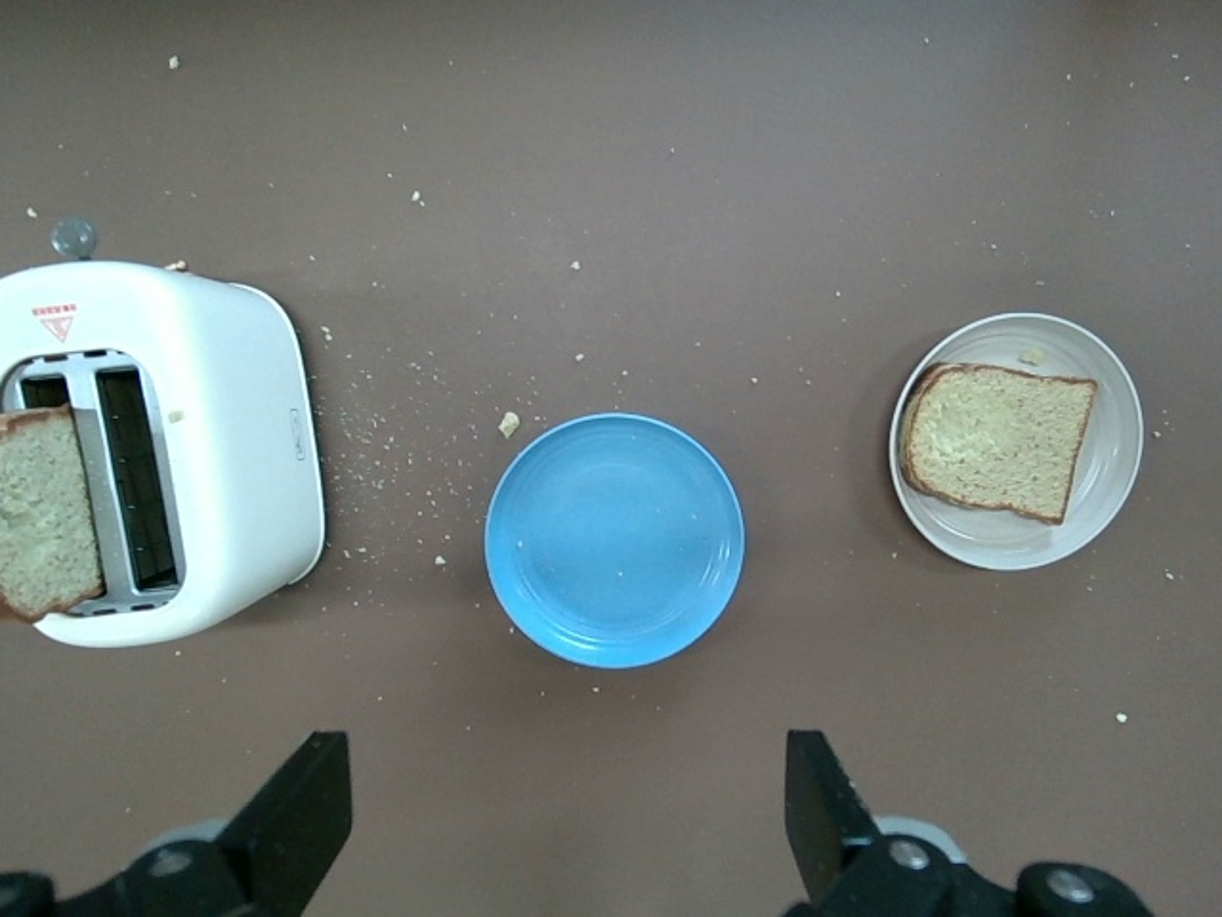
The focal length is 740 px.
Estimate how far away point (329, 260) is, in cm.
56.2
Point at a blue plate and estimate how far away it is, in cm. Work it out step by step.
Location: (613, 539)
Edge pixels: (485, 541), (743, 541)
Size in the image = 743 - 485 = 258 px
True size ≈ 19.9 cm
Depth = focal length · true size / size in the image = 740 · 19.9 / 258 = 57.1 cm
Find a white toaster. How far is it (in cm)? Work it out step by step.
Location: (176, 367)
Edge pixels: (132, 263), (192, 631)
Size in the image = √((192 - 132)² + (631 - 263)²) = 373 px
True size ≈ 21.2 cm
Depth = focal length · true size / size in the image = 740 · 21.2 / 373 = 42.1 cm
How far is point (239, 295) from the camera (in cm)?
49.9
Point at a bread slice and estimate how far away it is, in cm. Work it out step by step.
Location: (990, 434)
Edge pixels: (903, 416), (1077, 453)
Size in the image = √((1077 - 903)² + (453 - 416)²) = 178 px
True size ≈ 13.7 cm
Depth = focal length · true size / size in the image = 740 · 13.7 / 178 = 57.0 cm
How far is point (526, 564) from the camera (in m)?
0.58
